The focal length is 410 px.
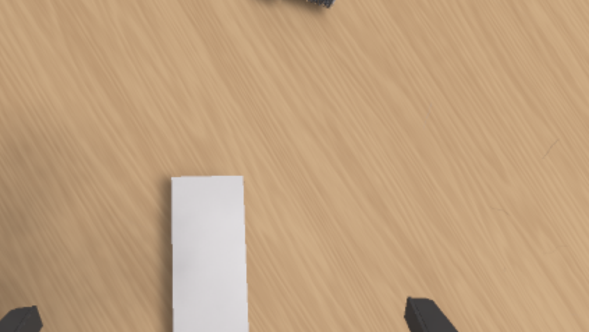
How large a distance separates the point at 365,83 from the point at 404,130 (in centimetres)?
4.8

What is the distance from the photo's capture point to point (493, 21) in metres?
0.367

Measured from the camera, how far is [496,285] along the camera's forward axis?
333 millimetres

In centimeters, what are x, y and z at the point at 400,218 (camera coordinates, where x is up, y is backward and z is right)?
(-4.0, -32.0, 7.9)

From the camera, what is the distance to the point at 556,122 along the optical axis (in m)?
0.368

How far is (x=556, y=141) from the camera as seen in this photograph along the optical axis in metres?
0.366

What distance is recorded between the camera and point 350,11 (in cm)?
33.3

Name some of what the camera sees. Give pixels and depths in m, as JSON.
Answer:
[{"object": "block", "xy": [209, 288], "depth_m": 0.251}]

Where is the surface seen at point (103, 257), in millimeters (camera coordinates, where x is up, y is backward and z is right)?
(-61, -262, -127)

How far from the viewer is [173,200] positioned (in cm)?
25.2

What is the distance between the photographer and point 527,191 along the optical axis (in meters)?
0.352

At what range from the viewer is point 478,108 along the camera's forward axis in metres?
0.351
